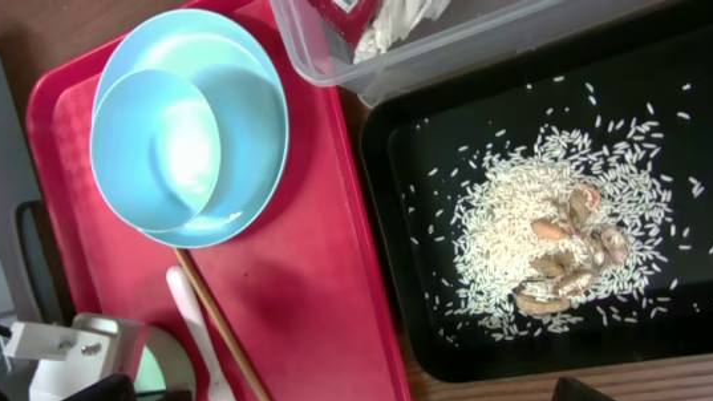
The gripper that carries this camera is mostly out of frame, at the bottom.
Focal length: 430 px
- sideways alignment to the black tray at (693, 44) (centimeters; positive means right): 20
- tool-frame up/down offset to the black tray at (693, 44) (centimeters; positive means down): -7
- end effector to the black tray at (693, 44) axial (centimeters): 20
